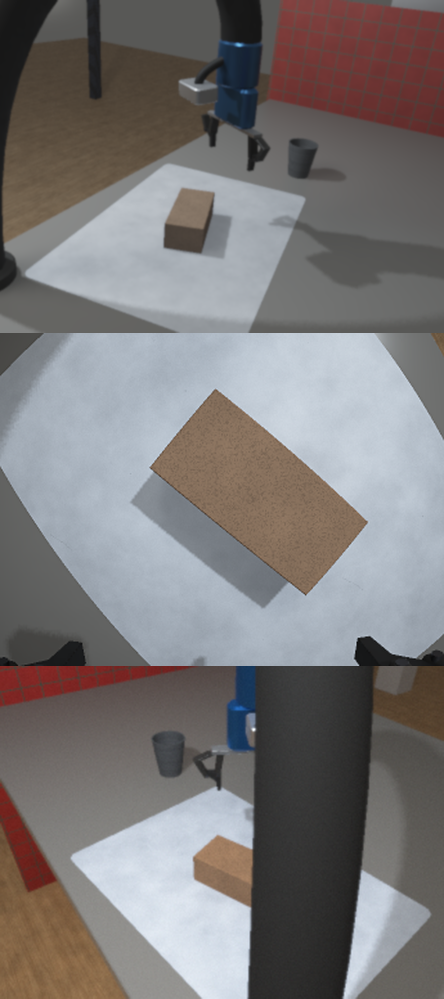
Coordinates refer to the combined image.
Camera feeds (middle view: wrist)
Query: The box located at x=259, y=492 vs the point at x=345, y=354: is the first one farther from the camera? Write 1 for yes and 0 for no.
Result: 0
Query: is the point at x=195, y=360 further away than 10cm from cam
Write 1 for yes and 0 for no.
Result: 1
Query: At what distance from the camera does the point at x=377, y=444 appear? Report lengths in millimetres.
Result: Close to 245mm.
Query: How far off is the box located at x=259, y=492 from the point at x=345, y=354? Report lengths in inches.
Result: Close to 5.7in.
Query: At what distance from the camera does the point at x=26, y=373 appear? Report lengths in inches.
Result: Looks like 9.4in.
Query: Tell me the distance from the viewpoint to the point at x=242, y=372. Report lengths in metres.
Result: Close to 0.240m.
